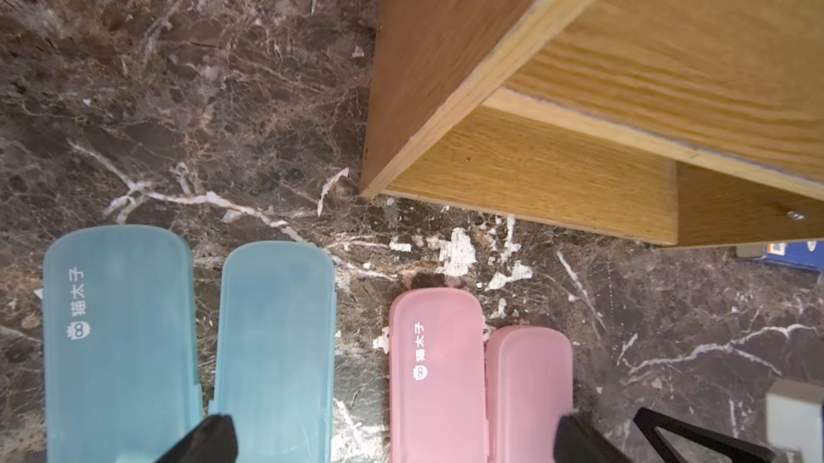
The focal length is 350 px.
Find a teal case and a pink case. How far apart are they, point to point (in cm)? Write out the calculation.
Teal case: pixel (276, 347), depth: about 23.1 cm
Pink case: pixel (437, 318), depth: about 26.2 cm
Gap across the image: about 11.2 cm
Depth gap = 26.2 - 23.1 = 3.1 cm
Total distance = sqrt(gap across the image^2 + depth gap^2) = sqrt(11.2^2 + 3.1^2) = 11.6 cm
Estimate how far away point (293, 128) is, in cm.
26.2
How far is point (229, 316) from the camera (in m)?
0.224
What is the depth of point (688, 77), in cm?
13.5
